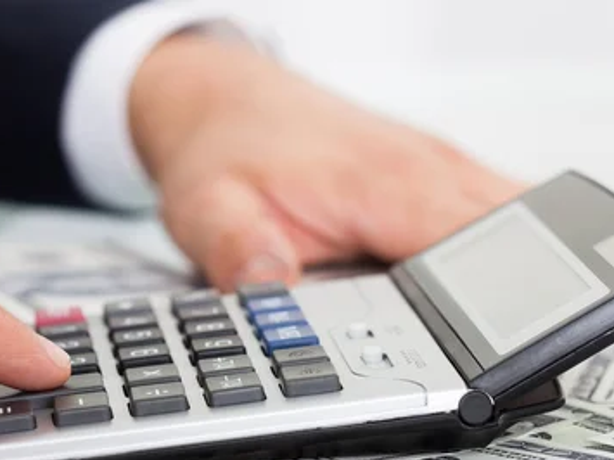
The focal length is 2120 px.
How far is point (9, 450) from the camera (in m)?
0.428
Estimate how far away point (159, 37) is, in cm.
70.8
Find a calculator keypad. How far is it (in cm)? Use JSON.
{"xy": [163, 365], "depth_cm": 45.6}
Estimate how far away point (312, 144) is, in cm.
62.6
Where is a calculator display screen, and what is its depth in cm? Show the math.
Position in the image: (512, 277)
Endpoints: (422, 253), (604, 296)
Span in the image = √((604 - 422)² + (296 - 253)²) = 187 px
Actual span ≈ 4.2 cm
Depth = focal length · actual span / span in the image = 2120 · 4.2 / 187 = 47.6 cm
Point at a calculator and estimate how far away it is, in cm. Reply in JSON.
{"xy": [327, 353], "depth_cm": 45.8}
